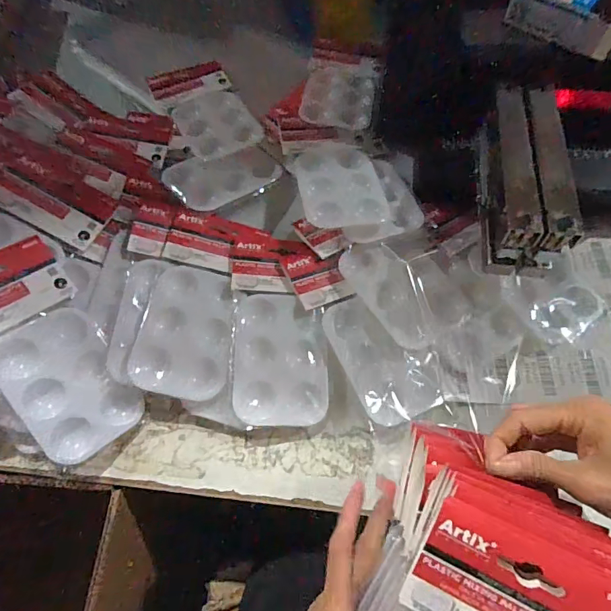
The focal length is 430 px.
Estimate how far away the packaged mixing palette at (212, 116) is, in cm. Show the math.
Edges: (181, 68), (231, 153)
Physical size ≈ 12.4 cm
Apparent size = √((231 - 181)² + (153 - 68)²) = 99 px
Depth = focal length · physical size / apparent size = 430 · 12.4 / 99 = 53.9 cm
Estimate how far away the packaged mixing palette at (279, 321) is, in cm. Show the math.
Edges: (277, 239), (277, 426)
Physical size ≈ 17.9 cm
Apparent size = 426 - 239 = 187 px
Depth = focal length · physical size / apparent size = 430 · 17.9 / 187 = 41.2 cm
